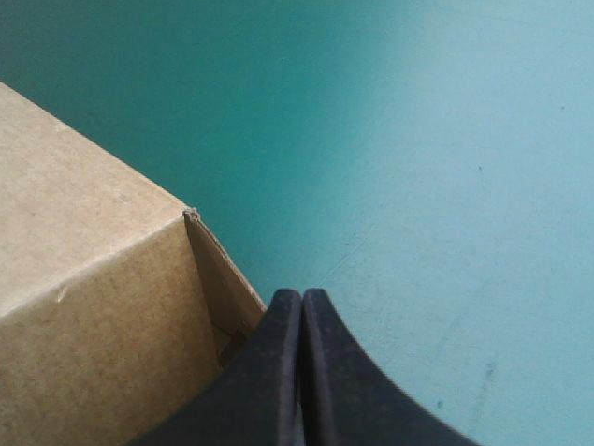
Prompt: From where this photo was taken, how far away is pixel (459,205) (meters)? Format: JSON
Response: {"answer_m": 0.343}

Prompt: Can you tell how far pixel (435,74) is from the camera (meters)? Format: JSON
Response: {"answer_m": 0.397}

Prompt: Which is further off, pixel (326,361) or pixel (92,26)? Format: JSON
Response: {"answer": "pixel (92,26)"}

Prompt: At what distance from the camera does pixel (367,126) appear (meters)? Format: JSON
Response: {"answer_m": 0.382}

